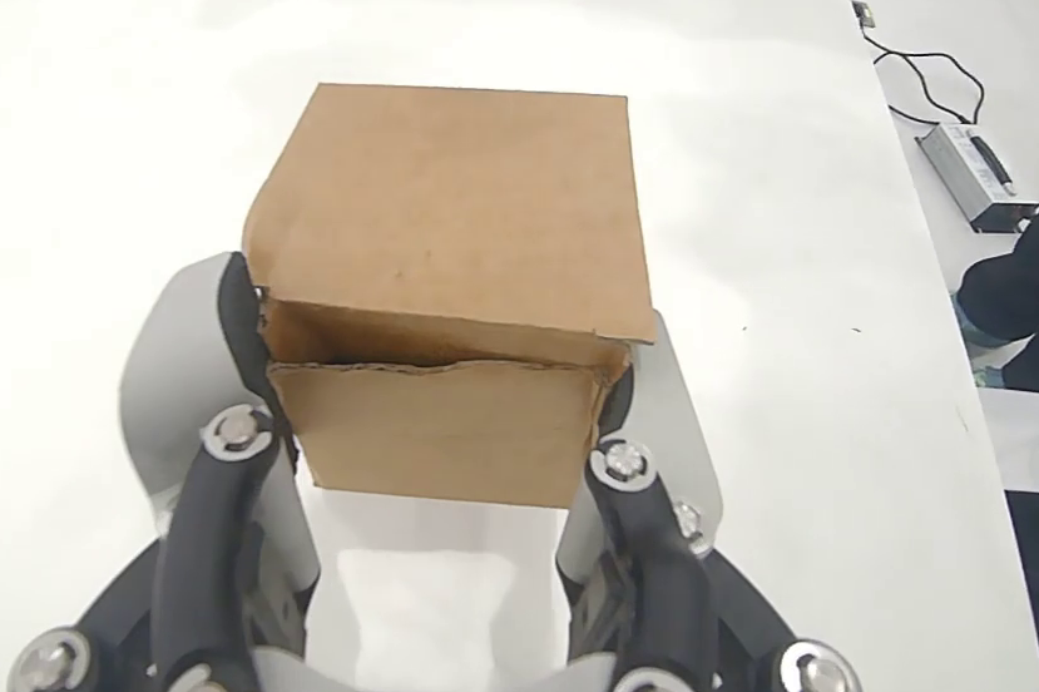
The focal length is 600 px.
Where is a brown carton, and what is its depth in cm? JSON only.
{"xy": [444, 251], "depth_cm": 11.4}
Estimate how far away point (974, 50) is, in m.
1.637
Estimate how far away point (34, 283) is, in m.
0.263
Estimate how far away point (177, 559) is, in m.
0.073
